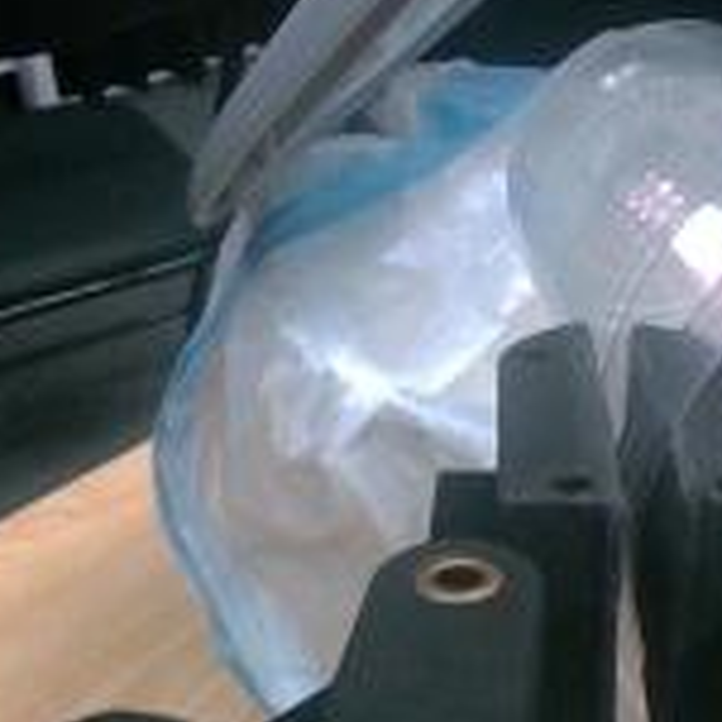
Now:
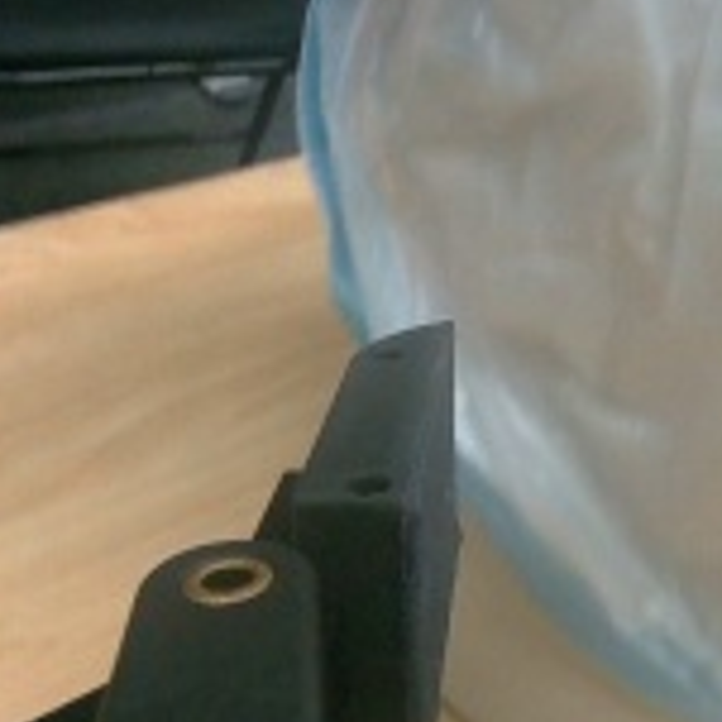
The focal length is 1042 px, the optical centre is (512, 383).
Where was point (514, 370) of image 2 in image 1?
hidden
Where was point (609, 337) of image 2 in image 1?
hidden
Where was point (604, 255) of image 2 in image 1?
hidden
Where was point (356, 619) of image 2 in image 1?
on the gripper
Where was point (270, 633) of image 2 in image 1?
on the gripper
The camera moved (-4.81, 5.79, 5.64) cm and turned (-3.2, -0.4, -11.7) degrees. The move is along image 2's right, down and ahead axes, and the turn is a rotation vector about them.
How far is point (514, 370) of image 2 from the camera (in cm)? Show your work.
Same point in image 1: hidden, so can't triangulate
Depth ≈ 20.7 cm
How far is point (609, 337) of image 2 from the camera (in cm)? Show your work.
Same point in image 1: hidden, so can't triangulate
Depth ≈ 18.9 cm
